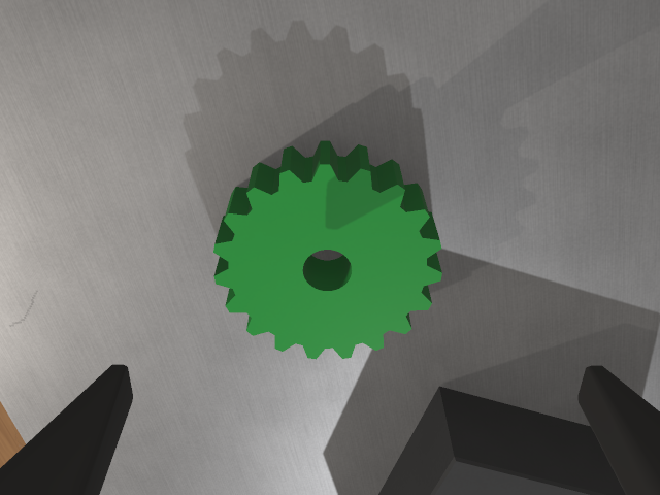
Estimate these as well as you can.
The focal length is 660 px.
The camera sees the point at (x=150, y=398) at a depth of two hundred sixteen millimetres.
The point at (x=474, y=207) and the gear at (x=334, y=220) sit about forty-two millimetres from each other.
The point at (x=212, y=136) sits one hundred seventy millimetres from the camera.
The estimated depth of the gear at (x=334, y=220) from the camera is one hundred sixty-five millimetres.
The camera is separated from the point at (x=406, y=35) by one hundred fifty-seven millimetres.
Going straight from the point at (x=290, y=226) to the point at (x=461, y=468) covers eighty-six millimetres.
